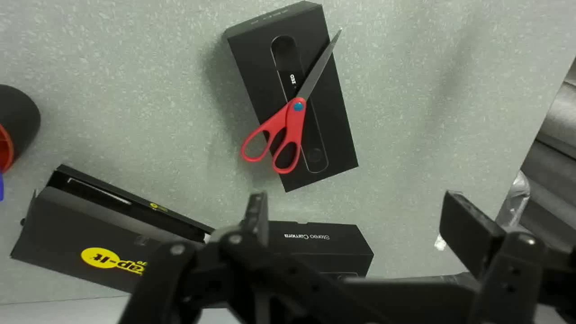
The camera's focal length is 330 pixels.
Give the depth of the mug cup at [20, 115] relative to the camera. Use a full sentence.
From the viewpoint of this photo, the mug cup at [20, 115] is 35.0 cm away.
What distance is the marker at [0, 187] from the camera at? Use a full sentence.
The distance from the camera to the marker at [0, 187] comes out to 32.5 cm.
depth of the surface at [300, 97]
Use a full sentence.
From the viewpoint of this photo, the surface at [300, 97] is 35.2 cm away.
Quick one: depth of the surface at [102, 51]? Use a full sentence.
From where the picture was taken, the surface at [102, 51] is about 37.8 cm away.
